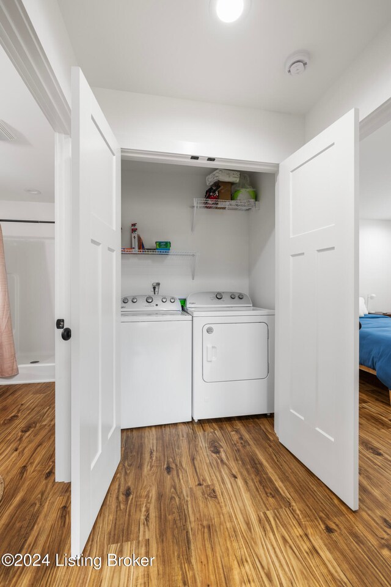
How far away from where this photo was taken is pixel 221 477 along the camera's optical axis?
152cm

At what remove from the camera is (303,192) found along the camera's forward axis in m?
1.63

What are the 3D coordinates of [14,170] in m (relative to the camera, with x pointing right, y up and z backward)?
(-1.70, 1.15, -2.66)

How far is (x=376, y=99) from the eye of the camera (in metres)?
1.37

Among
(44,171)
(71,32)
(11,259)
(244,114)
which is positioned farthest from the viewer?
(11,259)

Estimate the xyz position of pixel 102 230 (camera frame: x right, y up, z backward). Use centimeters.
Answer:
(-42, 29, -130)

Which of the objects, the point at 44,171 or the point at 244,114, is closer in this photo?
the point at 244,114

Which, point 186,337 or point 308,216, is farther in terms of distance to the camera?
point 186,337

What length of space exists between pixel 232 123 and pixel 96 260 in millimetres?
1352

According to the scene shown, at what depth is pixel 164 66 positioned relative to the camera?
5.09ft

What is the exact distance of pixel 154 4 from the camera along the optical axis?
1.22 m

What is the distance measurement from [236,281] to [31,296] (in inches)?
105

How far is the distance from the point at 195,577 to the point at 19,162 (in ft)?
9.96

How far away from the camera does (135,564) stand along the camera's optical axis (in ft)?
3.39

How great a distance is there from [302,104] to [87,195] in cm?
161

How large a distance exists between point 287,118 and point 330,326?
4.84ft

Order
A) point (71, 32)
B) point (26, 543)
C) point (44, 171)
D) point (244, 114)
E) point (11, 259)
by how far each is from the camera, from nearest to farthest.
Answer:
1. point (26, 543)
2. point (71, 32)
3. point (244, 114)
4. point (44, 171)
5. point (11, 259)

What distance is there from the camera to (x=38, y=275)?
369 centimetres

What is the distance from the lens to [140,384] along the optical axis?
203 centimetres

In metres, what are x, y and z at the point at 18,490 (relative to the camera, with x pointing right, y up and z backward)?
(-0.89, -0.98, -1.42)

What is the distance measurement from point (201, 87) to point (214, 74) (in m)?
0.12

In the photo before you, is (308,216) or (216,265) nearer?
(308,216)

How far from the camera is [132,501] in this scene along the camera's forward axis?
1.33 m
